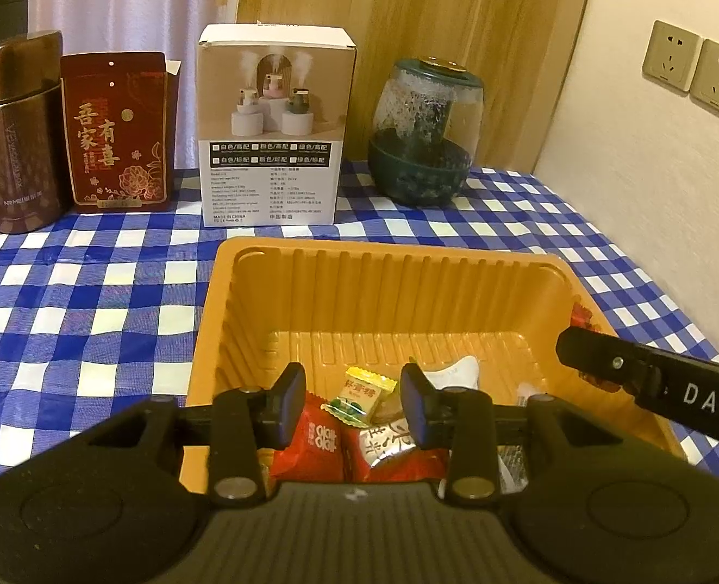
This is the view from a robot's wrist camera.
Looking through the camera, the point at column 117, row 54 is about 10.2 in away.
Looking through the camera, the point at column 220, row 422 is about 3.3 in away.
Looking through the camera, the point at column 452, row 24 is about 17.1 in away.
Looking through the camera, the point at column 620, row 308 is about 15.3 in away.
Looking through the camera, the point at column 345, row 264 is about 10.9 in away.
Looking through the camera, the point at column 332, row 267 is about 10.8 in away.
